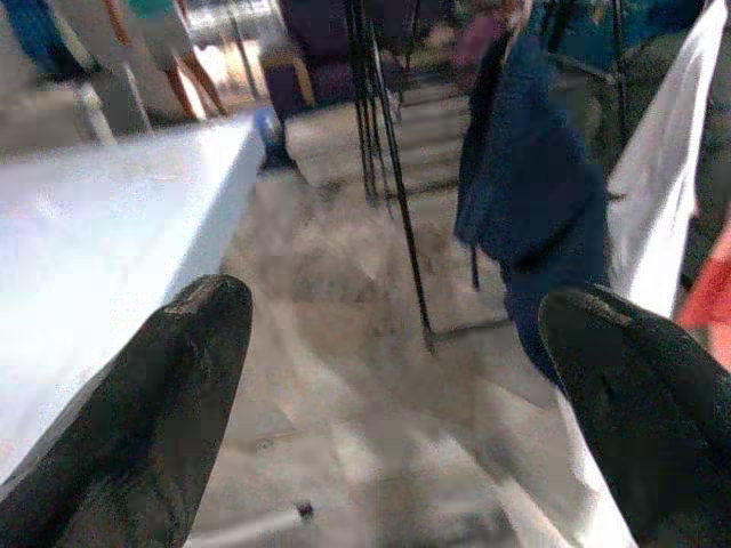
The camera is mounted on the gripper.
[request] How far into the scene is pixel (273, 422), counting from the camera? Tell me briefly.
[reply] Pixel (273, 422) sits 107.6 cm from the camera.
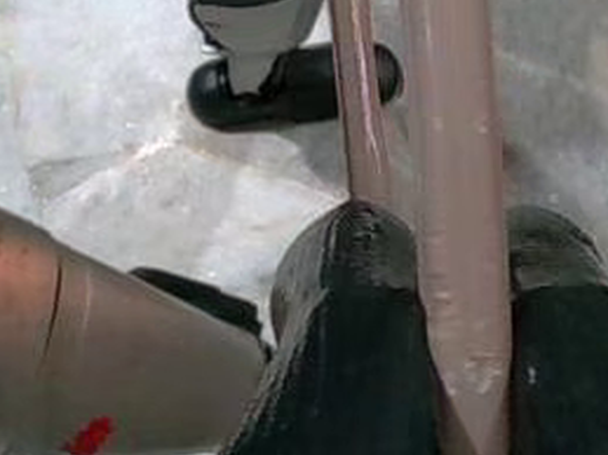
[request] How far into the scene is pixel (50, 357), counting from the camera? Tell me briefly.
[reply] Pixel (50, 357) sits 33.3 cm from the camera.
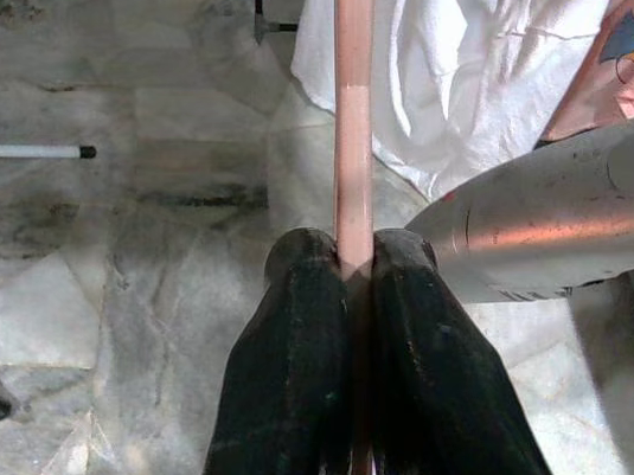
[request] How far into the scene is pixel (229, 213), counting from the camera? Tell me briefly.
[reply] Pixel (229, 213) sits 91.3 cm from the camera.
